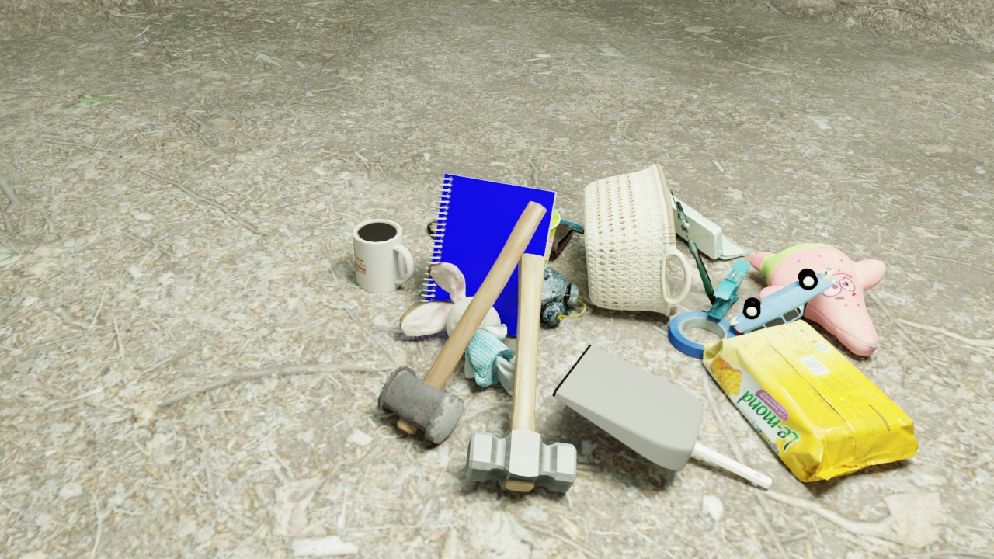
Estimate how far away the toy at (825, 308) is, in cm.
106.0
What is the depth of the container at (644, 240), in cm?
108.8
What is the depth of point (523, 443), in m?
0.845
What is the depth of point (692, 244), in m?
1.089
